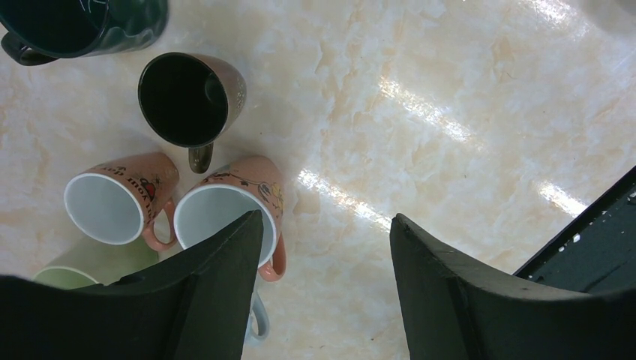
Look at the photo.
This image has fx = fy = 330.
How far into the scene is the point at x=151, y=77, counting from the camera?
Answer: 9.0 in
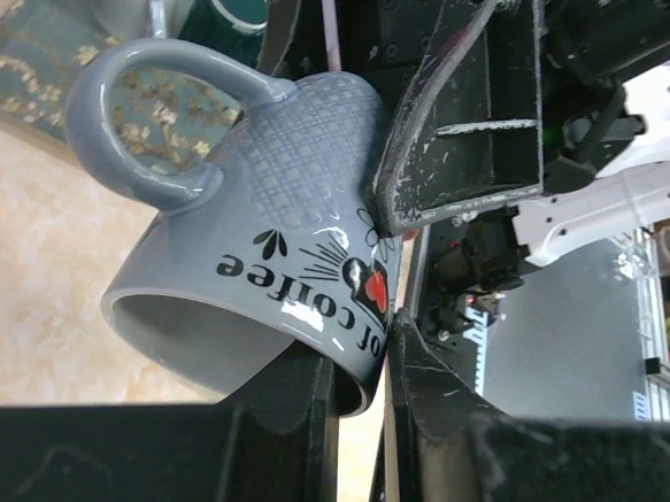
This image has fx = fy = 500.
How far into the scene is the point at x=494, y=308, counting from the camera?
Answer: 26.9 in
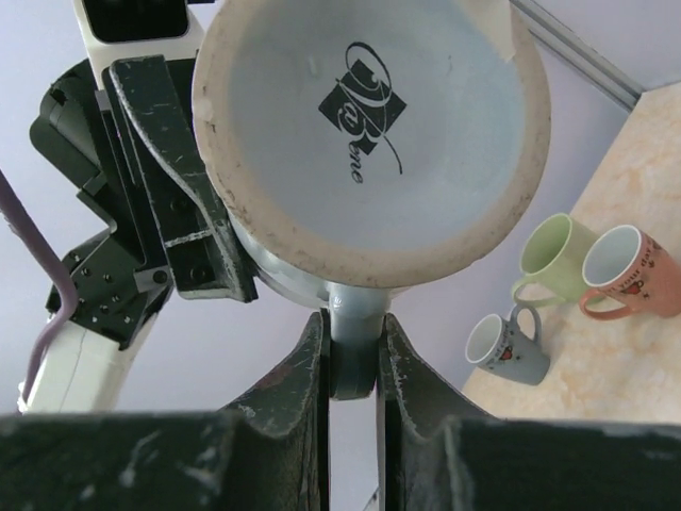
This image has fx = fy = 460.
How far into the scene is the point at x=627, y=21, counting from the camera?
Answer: 23.5 in
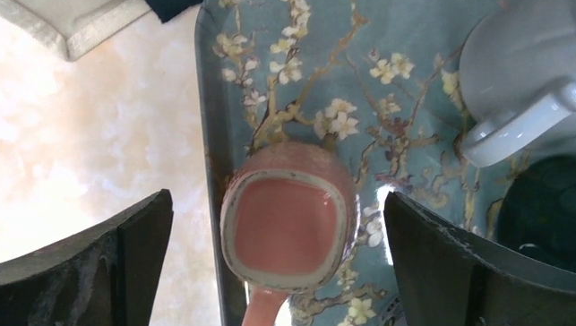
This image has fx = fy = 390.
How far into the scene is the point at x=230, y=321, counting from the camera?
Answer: 8.7 in
